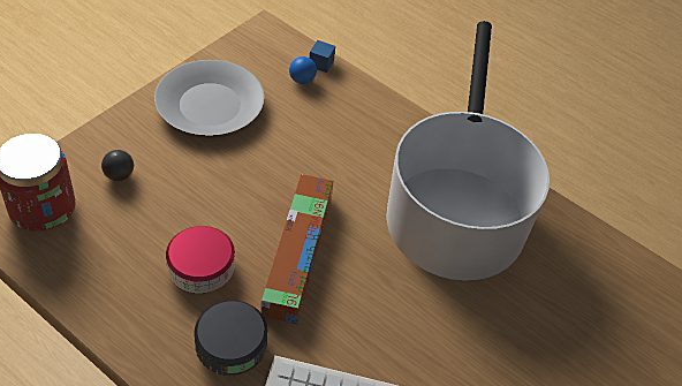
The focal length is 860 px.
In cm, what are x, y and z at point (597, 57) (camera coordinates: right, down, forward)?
(82.1, -43.5, 273.0)

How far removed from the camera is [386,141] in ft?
4.188

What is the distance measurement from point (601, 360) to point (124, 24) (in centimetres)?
198.3

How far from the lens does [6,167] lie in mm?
1051

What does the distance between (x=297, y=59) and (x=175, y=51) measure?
1350 millimetres

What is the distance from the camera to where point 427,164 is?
1.228 m

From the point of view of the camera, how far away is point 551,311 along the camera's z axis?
110.8cm

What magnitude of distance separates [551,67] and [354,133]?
156.6 cm

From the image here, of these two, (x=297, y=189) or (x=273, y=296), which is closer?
(x=273, y=296)

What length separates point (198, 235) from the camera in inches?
43.11

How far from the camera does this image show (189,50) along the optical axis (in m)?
2.584

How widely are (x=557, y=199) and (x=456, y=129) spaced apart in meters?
0.184

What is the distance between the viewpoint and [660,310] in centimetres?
112.3

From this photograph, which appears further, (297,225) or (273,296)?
(297,225)

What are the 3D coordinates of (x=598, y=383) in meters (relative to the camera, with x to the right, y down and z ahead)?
(0.313, 0.231, 1.048)

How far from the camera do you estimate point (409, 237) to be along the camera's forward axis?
1.112 m
